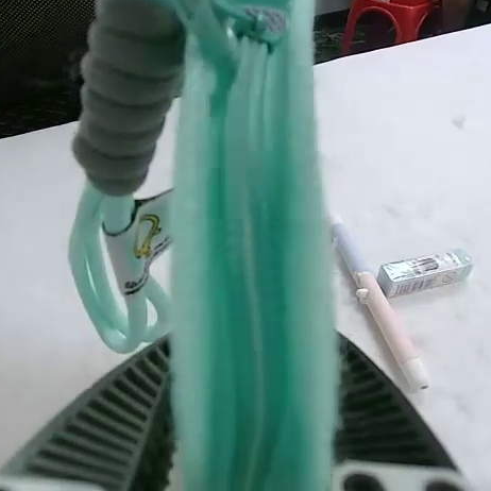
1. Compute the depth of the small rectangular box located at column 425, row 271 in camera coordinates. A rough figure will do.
305 millimeters
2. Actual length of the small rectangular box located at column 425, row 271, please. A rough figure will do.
61 millimeters
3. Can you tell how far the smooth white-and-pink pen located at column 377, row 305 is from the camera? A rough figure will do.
294 millimeters
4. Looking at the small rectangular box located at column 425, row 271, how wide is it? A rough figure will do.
20 millimeters
